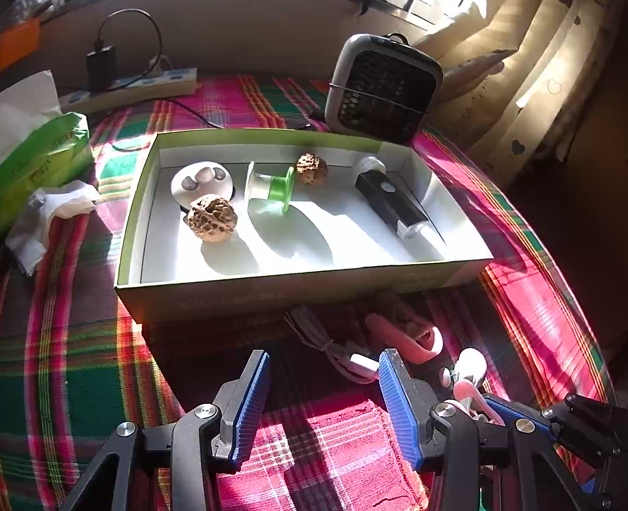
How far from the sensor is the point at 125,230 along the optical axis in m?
0.12

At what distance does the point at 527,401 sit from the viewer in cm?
14.7

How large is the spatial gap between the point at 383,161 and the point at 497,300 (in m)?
0.17

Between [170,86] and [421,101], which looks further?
[170,86]

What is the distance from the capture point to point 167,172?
202 millimetres

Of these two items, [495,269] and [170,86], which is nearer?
[495,269]

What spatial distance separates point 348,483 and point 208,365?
0.299ft

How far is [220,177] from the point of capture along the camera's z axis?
7.29 inches

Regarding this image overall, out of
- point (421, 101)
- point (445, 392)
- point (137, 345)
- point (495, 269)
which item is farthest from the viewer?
point (421, 101)

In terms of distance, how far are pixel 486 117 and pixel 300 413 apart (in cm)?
81.9

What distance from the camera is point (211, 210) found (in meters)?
0.15

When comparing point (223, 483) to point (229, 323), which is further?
point (229, 323)

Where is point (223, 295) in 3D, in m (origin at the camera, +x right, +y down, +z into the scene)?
(-0.041, 0.018, 0.123)

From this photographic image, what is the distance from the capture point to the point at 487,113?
58.9cm

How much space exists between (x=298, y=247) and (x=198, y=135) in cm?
12.3

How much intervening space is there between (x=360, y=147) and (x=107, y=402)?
0.27 metres

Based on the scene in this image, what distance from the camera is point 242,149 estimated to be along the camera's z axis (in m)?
0.22

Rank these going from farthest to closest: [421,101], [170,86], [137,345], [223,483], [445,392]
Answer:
[170,86] → [421,101] → [445,392] → [137,345] → [223,483]

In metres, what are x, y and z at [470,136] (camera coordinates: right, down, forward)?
(0.429, -0.345, 0.643)

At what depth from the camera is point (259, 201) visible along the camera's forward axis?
0.20 meters

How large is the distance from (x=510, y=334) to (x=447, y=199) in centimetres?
12.9

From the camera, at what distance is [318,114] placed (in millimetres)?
329

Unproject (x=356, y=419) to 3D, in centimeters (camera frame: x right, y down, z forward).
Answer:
(2.2, 8.3, 12.3)
